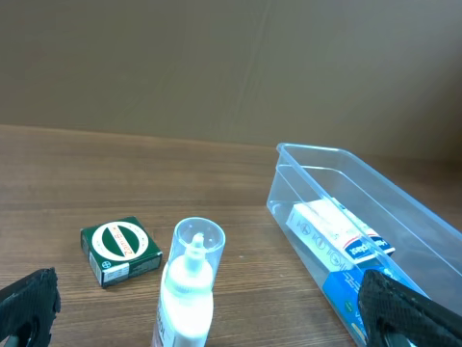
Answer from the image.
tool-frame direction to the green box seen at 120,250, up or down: down
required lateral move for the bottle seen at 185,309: left
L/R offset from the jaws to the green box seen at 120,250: left 8.9 centimetres
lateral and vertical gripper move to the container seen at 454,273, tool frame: right 25.3 centimetres, down 15.9 centimetres
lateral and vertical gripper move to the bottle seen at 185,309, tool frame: left 1.3 centimetres, down 7.7 centimetres
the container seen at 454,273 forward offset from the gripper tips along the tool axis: 17.1 centimetres
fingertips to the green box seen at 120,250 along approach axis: 17.6 centimetres
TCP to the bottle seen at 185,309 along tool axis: 5.6 centimetres
